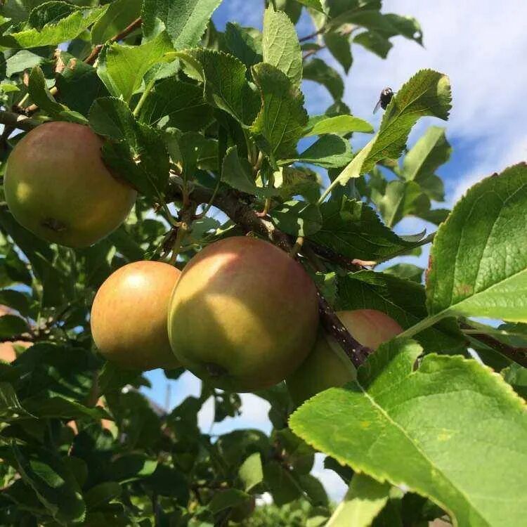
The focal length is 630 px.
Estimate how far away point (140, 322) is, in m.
0.307
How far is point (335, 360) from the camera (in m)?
0.277
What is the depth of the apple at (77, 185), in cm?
33.3
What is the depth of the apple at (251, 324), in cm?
26.4
